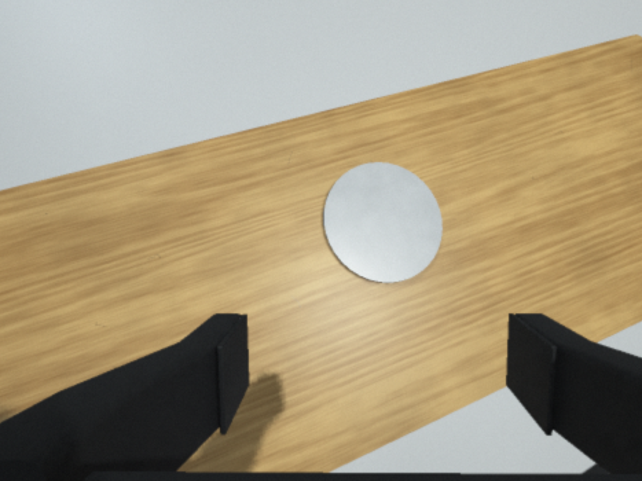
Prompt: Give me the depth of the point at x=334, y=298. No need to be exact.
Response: 35 cm.

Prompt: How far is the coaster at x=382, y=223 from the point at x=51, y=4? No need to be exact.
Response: 29 cm.

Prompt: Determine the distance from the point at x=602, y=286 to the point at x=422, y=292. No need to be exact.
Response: 16 cm.

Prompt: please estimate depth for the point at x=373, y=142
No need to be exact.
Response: 38 cm.

